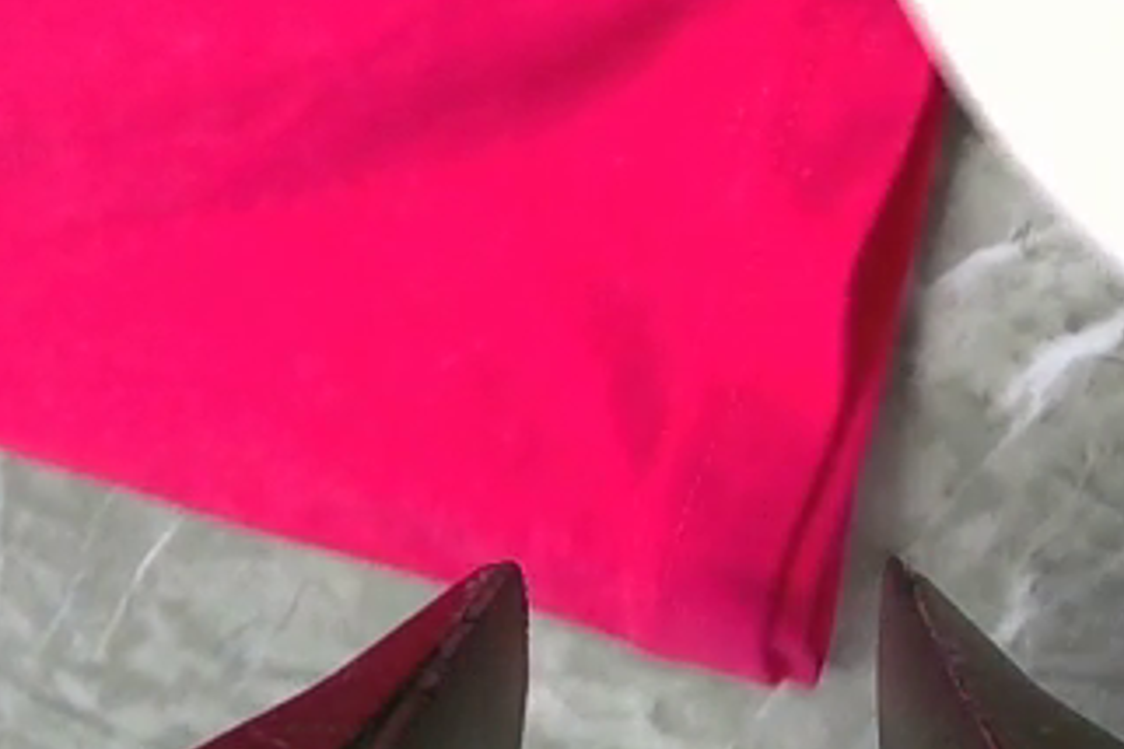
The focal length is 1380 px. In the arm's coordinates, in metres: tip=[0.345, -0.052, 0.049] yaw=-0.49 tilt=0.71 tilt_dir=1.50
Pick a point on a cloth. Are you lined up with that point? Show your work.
Cloth: at (292, 68)
Spot straight below the gripper: (777, 529)
Offset right in the picture: about -0.071 m
Offset up in the picture: about 0.057 m
Picture right, in the arm's axes = (cos(yaw), sin(yaw)) = (cos(-0.49), sin(-0.49)) = (0.882, -0.471)
Picture up, in the arm's axes = (-sin(yaw), cos(yaw)) = (0.471, 0.882)
Move = offset right * picture right + offset up * picture up = -0.071 * (0.882, -0.471) + 0.057 * (0.471, 0.882) = (-0.036, 0.084) m
Target = tip + move = (0.345, -0.052) + (-0.036, 0.084) = (0.309, 0.032) m
Length of the move = sqrt((-0.036)^2 + 0.084^2) = 0.091 m
Lined up (within 0.02 m)? 0.091 >= 0.02, so no
